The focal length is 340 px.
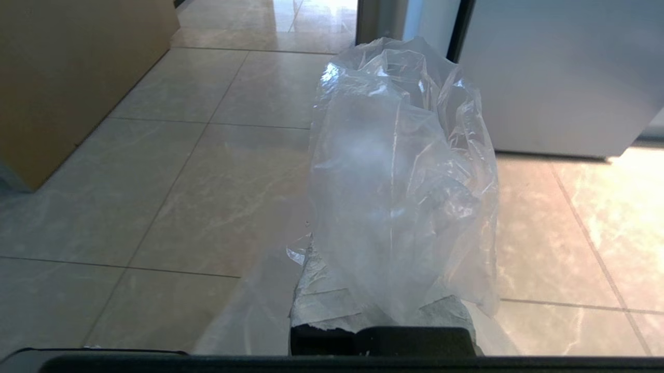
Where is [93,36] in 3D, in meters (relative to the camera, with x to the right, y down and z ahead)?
(-0.847, -0.532, 1.174)

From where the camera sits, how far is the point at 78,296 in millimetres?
776

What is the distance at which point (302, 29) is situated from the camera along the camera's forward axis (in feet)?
6.101

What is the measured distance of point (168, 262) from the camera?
0.840 m

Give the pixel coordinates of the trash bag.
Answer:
[399,171]

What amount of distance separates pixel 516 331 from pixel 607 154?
776 millimetres

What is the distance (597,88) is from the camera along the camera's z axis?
95.4cm

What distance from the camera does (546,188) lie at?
103.9cm

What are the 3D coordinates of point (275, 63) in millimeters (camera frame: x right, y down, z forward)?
(-272, -582, 1582)

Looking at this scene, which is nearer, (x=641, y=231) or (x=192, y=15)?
(x=641, y=231)

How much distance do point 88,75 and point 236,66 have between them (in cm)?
58.8

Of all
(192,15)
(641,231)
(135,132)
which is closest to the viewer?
(641,231)

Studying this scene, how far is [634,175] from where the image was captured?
3.592 ft

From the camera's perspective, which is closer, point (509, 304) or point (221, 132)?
point (509, 304)

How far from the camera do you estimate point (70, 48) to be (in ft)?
3.557

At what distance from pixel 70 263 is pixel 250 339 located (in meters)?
0.512

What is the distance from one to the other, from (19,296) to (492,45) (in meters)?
1.320

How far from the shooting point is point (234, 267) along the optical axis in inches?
32.78
